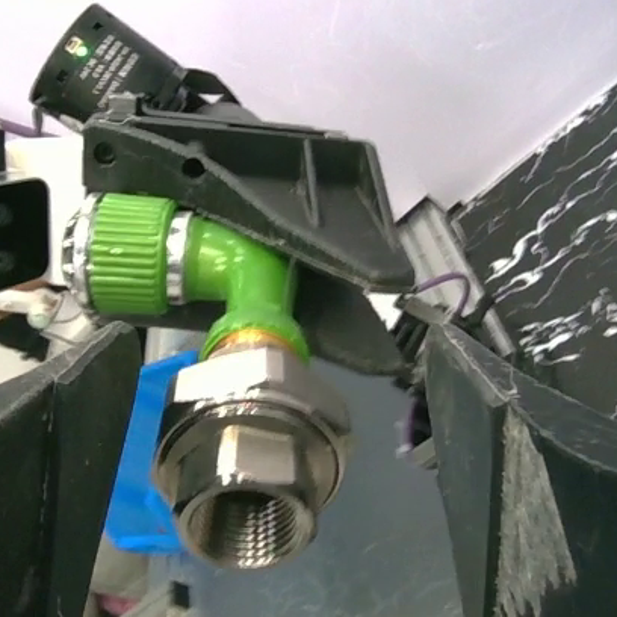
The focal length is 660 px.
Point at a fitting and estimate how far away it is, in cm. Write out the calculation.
Position in the image: (256, 428)
Endpoints: (196, 554), (296, 354)
Size in pixels = sqrt((296 - 196)**2 + (554 - 354)**2) = 224 px
True size ~ 4.3 cm
Distance = focal length * true size / size in pixels = 660 * 4.3 / 224 = 12.7 cm
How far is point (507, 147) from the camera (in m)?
0.809
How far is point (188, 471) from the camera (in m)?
0.124
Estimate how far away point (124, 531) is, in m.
0.879
